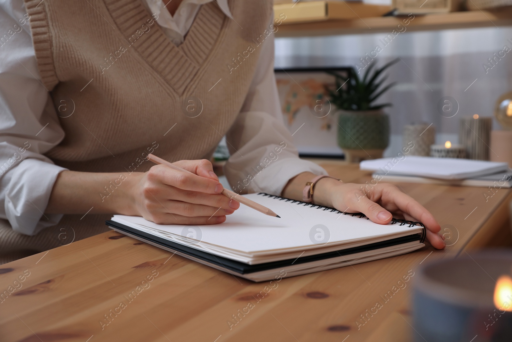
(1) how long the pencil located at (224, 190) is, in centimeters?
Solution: My estimate is 16.1 centimeters.
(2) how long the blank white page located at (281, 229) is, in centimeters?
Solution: My estimate is 32.6 centimeters.
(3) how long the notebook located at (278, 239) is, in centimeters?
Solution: My estimate is 32.6 centimeters.
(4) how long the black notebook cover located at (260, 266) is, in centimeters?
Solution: My estimate is 31.4 centimeters.
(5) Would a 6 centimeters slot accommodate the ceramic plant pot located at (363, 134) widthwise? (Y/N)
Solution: N
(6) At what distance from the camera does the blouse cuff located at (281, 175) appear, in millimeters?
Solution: It's roughly 933 millimeters from the lens.
